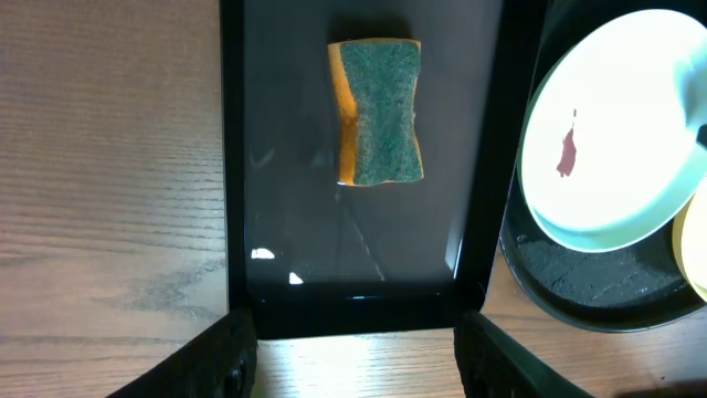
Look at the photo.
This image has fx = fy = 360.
Query: Not the length, the width: how wide is the sponge? Tell me briefly.
Result: The sponge has a width of 5 cm.
Query: Determine the length of the sponge. Tell me briefly.
Result: Physically, the sponge is about 9 cm in length.
Query: How far does the sponge lie from the point of view of this shot? Tell me briefly.
Result: The sponge is at a depth of 21 cm.
